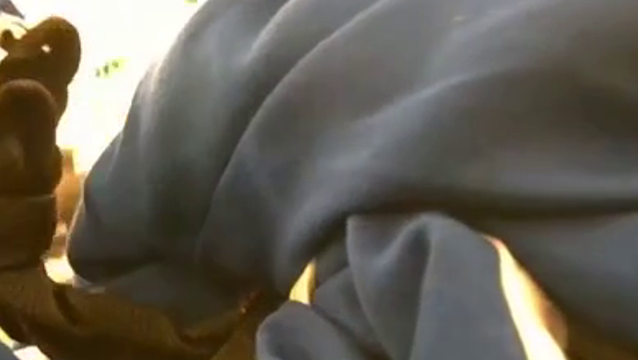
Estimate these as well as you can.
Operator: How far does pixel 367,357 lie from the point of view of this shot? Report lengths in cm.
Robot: 7.4 centimeters
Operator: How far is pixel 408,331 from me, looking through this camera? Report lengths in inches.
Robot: 2.8 inches
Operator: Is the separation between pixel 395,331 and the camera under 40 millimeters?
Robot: No
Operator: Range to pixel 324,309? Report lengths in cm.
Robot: 8.2 centimeters
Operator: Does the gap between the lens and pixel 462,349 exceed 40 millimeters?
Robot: Yes
